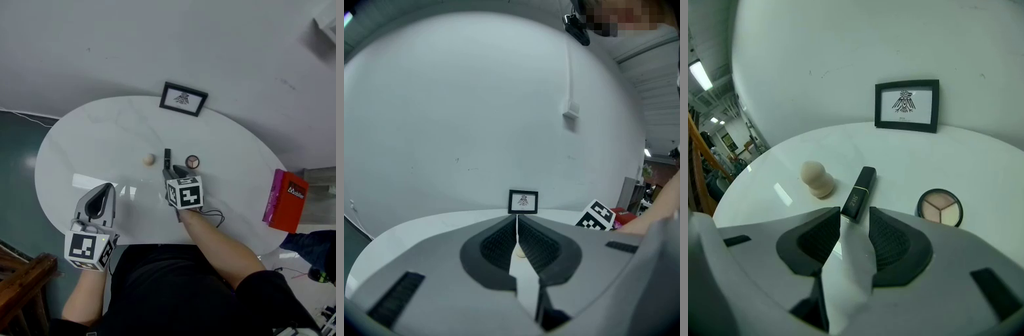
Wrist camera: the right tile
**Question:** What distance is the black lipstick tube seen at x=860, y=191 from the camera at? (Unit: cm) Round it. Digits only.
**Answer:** 12

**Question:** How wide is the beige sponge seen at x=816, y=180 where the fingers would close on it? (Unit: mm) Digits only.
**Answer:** 32

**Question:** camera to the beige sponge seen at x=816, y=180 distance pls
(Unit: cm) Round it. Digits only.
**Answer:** 13

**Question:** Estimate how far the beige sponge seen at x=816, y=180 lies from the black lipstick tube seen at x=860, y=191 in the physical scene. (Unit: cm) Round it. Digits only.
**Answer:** 6

